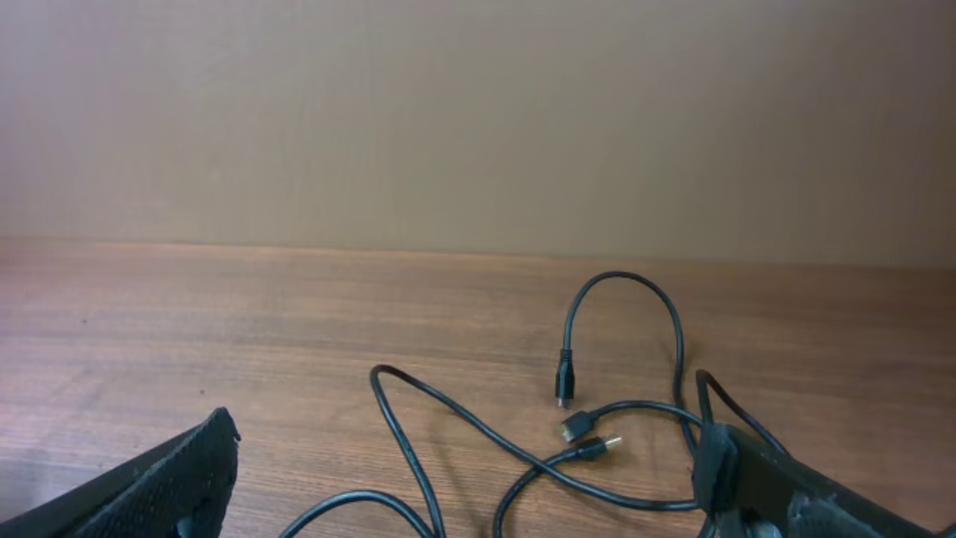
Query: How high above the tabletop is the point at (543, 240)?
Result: 1.8 cm
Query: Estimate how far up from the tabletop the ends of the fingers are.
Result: 18.7 cm
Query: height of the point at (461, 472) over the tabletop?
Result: 0.0 cm
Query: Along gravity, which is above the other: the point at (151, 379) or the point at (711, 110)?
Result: the point at (711, 110)
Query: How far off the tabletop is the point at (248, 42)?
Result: 25.9 cm
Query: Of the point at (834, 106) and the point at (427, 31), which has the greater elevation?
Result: the point at (427, 31)
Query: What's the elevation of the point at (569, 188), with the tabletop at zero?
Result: 8.8 cm
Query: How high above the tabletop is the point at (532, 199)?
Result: 7.3 cm
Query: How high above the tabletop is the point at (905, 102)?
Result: 18.9 cm
